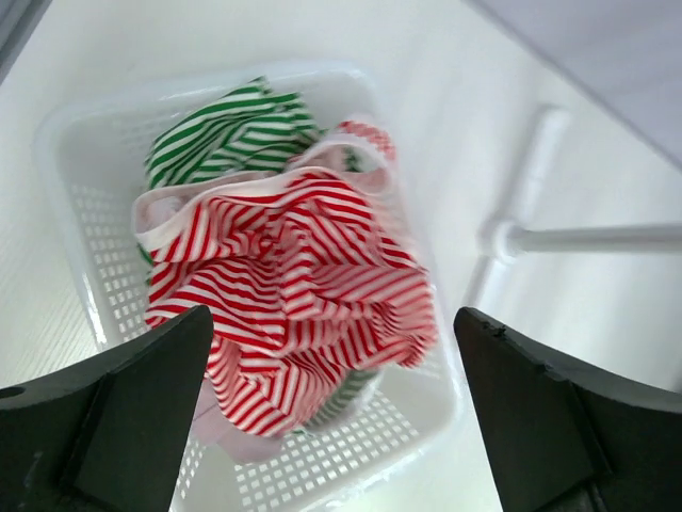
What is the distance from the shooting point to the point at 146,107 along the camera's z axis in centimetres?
29.4

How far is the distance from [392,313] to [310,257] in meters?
0.076

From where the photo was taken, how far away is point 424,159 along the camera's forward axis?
48.0cm

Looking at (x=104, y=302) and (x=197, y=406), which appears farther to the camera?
(x=197, y=406)

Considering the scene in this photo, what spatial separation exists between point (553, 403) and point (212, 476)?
349 mm

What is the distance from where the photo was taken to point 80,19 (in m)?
0.367

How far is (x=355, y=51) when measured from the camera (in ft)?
1.481

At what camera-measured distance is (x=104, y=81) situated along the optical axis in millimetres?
373

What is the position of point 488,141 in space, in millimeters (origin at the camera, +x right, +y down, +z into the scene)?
(179, -146, 508)

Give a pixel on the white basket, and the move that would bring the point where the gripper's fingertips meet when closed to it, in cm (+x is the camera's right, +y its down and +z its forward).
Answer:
(96, 107), offset (-16.6, -12.3, 13.1)

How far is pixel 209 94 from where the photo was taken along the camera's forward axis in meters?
0.305

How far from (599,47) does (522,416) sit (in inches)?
22.04

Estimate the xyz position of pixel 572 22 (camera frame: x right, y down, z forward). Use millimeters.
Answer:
(268, -275, 477)

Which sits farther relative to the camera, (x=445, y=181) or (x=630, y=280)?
(x=630, y=280)

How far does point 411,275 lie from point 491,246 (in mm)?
219

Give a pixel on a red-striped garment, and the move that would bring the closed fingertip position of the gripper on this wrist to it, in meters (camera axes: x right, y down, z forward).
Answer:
(299,278), offset (-0.027, -0.006, 0.131)

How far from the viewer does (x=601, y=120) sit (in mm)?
570

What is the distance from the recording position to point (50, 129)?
0.886 ft

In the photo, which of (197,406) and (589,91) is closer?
(197,406)
